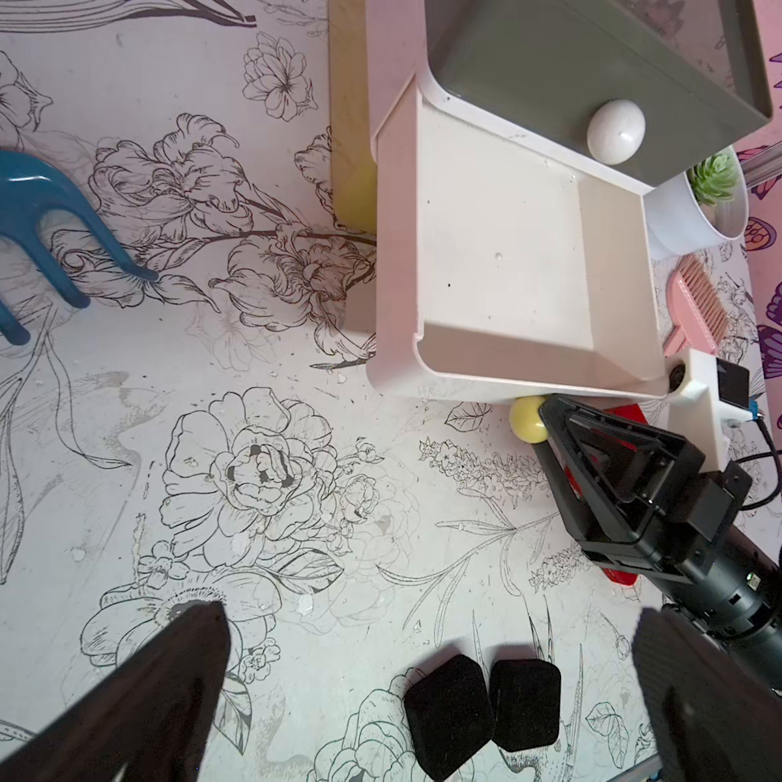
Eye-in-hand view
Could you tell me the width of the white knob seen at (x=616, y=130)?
1.1 in.

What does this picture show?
A black robot gripper is at the yellow knob of an open drawer, on a table covered with a floral line-drawing pattern, with a blue pronged tool, black blocks and a potted plant around it.

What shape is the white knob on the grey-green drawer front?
It is round, like a slightly oval ball.

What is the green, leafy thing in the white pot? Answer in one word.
Plant

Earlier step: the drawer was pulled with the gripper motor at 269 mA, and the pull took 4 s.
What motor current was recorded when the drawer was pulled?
The recorded motor current was 269 mA.

